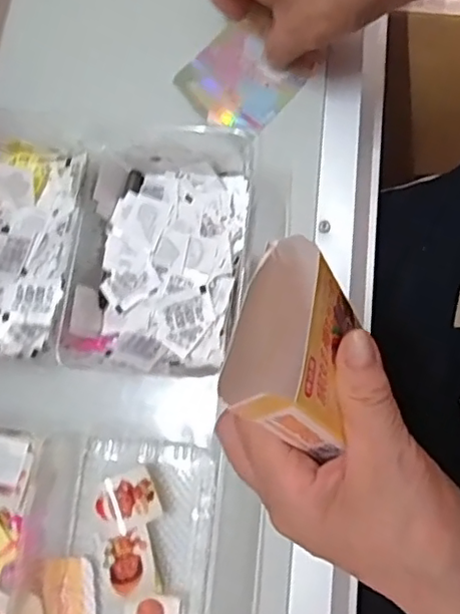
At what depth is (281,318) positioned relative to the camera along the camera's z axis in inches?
9.32

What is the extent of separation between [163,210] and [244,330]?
16.7 cm

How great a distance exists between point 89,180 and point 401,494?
243 mm

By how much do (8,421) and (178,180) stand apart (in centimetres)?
17.2

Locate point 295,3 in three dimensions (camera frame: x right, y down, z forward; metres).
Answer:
(0.037, -0.169, 0.314)

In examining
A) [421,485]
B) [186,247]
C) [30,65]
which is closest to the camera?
[421,485]

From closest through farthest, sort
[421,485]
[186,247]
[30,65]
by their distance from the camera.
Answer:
[421,485] → [186,247] → [30,65]

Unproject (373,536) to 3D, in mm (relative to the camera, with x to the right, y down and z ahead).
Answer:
(56, 86, 237)

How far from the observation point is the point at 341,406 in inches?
9.80

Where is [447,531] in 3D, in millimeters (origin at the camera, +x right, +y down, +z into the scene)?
(83, 83, 229)

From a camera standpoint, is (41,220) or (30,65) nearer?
(41,220)

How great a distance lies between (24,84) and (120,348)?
0.762 ft

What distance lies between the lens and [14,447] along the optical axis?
0.369 m

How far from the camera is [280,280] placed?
9.61 inches

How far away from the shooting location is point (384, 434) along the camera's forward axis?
239 mm

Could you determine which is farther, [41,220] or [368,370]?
[41,220]

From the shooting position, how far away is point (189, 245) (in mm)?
364

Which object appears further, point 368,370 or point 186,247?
point 186,247

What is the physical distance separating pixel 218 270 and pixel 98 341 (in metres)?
0.085

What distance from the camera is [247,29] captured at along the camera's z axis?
0.377m

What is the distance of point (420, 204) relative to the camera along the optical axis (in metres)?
0.480

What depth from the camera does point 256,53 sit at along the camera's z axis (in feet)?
1.257

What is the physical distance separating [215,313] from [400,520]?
16.4cm
